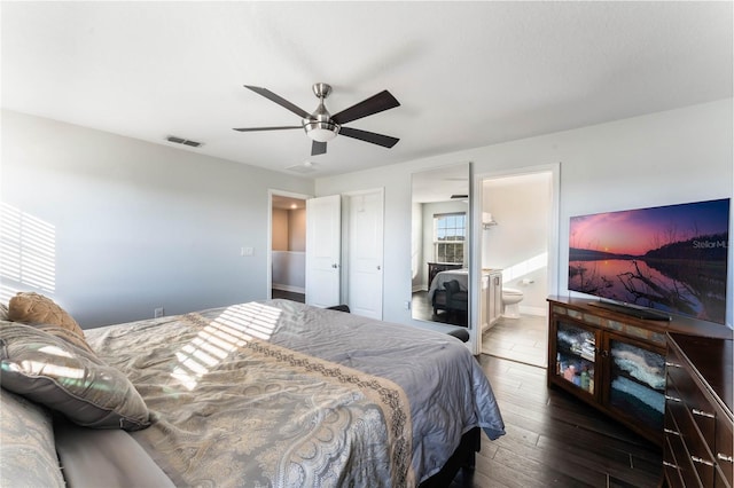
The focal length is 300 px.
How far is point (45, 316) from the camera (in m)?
1.337
